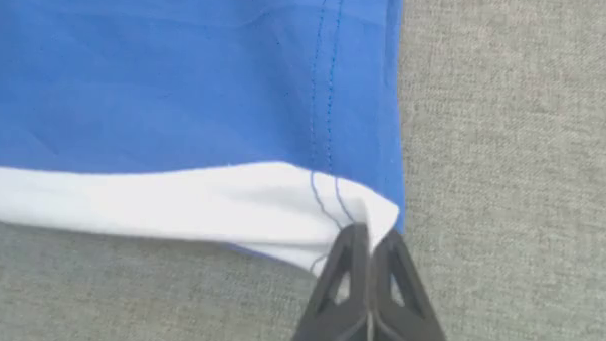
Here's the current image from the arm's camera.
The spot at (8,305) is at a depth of 15.5 centimetres.
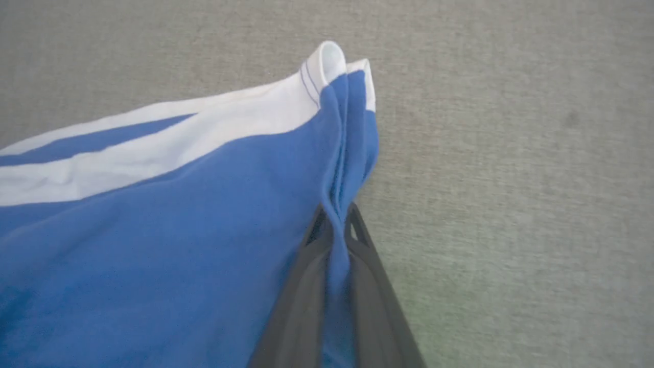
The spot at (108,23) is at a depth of 15.1 centimetres.
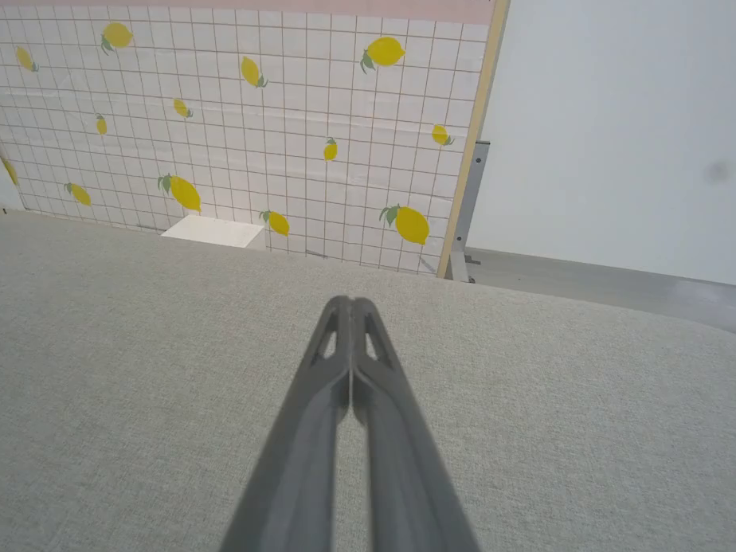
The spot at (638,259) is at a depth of 106.8 centimetres.
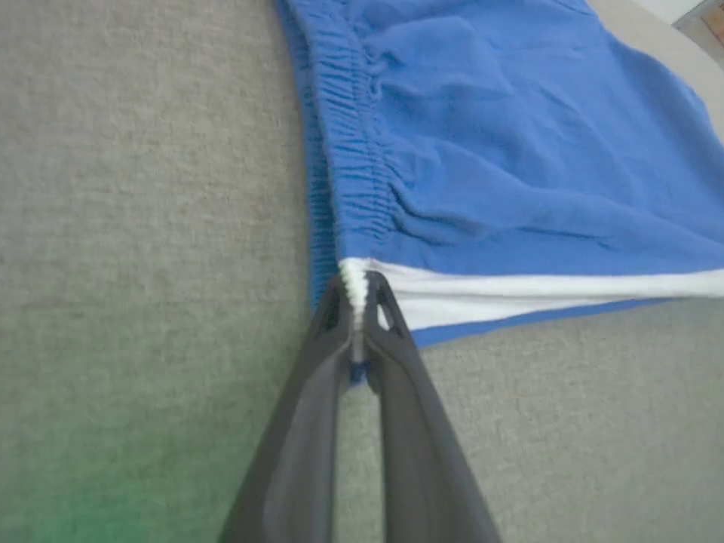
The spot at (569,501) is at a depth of 13.2 centimetres.
